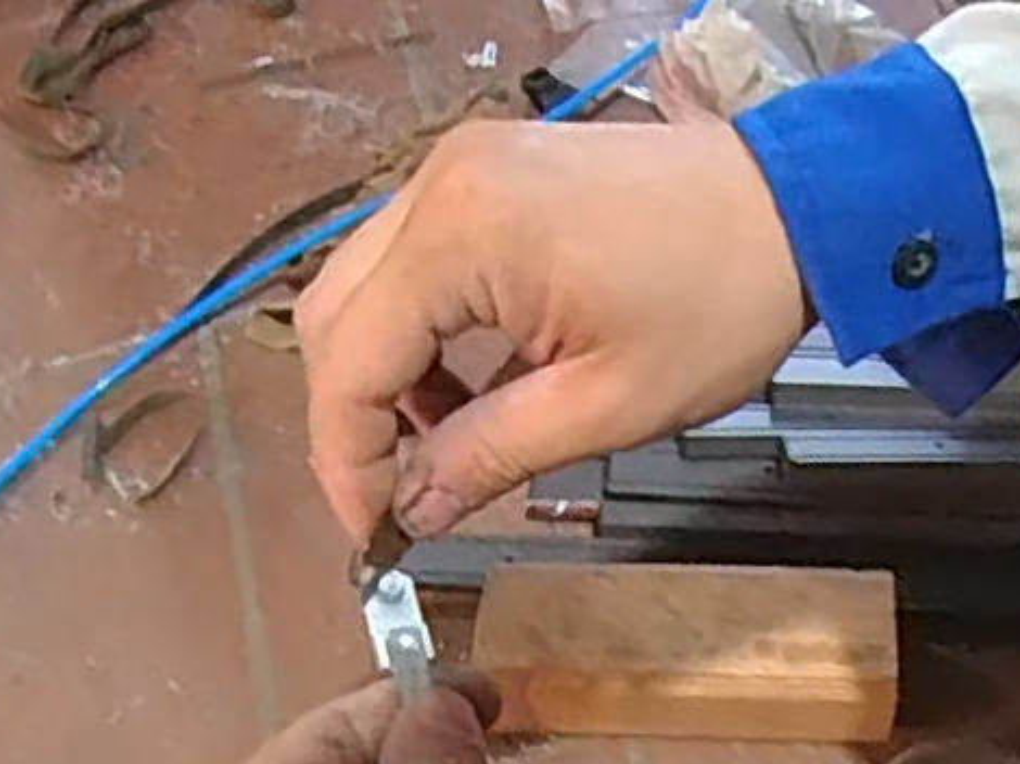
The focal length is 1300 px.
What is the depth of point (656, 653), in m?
0.725
